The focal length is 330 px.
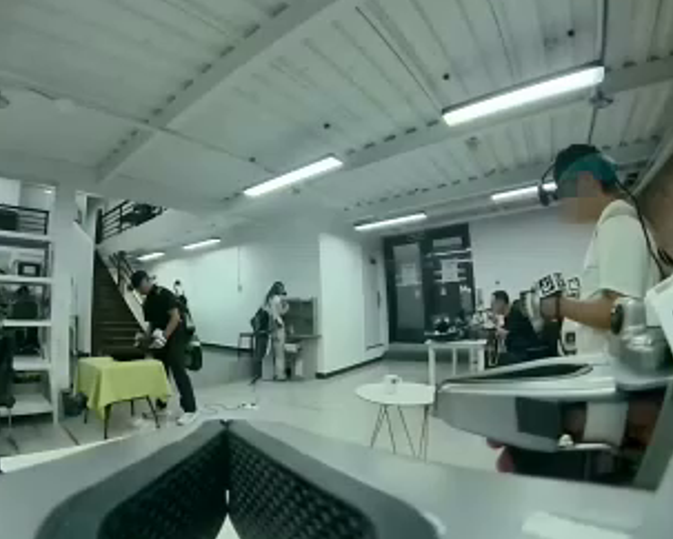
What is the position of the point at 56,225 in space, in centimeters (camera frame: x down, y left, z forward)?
(-50.8, 305.2, 283.5)

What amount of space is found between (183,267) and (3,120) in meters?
4.84

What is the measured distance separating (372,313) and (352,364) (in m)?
1.17

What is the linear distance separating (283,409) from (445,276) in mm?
4097

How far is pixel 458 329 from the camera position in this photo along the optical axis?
11.647ft

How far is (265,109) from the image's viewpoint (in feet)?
9.12

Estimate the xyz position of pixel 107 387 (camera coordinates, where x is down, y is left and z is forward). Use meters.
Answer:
(1.016, 1.820, 2.236)

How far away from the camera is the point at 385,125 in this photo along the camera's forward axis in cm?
333.4

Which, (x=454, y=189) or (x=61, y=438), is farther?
(x=454, y=189)

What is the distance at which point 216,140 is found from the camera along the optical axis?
3.18 meters

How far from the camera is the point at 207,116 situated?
272.0 cm

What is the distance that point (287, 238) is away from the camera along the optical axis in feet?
18.82

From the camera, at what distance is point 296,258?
5645 mm

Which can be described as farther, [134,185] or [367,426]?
[134,185]

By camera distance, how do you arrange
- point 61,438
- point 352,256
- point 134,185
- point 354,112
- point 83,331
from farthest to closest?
point 352,256 → point 83,331 → point 134,185 → point 354,112 → point 61,438

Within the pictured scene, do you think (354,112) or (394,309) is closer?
(354,112)

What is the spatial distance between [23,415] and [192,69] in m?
3.63

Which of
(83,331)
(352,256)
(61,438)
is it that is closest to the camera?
(61,438)

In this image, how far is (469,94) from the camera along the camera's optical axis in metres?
2.90

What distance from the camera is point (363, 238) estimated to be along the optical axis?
6774mm

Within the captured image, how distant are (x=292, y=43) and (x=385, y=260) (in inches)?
214.90

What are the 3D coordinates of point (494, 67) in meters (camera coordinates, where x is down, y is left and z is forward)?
(-1.576, -1.352, 2.513)

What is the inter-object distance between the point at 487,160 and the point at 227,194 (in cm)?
367.4
